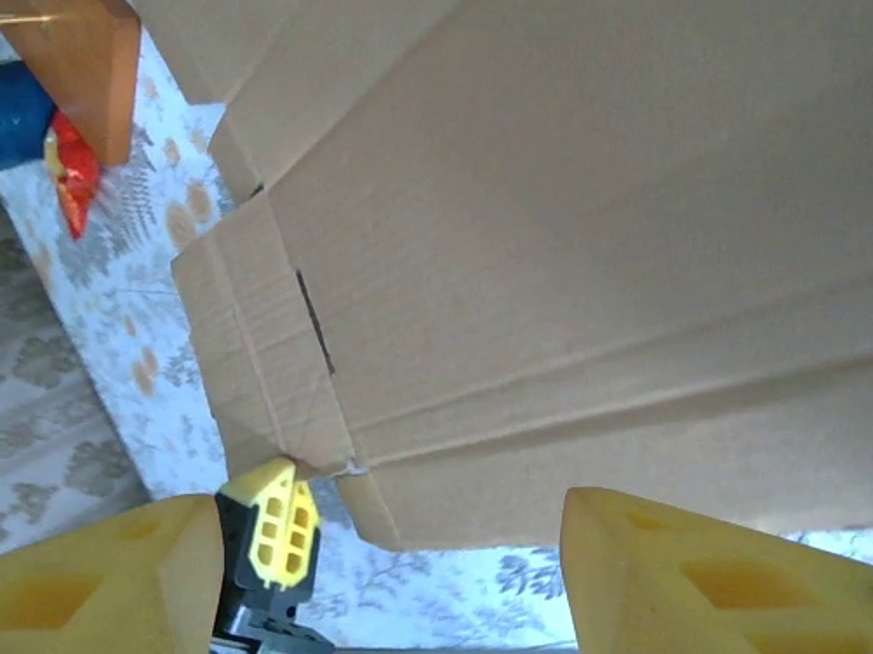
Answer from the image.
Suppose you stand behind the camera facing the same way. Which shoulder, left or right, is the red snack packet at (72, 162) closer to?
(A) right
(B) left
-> (B) left
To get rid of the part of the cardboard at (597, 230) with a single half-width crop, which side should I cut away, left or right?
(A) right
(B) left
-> (A) right
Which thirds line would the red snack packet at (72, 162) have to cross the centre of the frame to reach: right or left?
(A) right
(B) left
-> (A) right
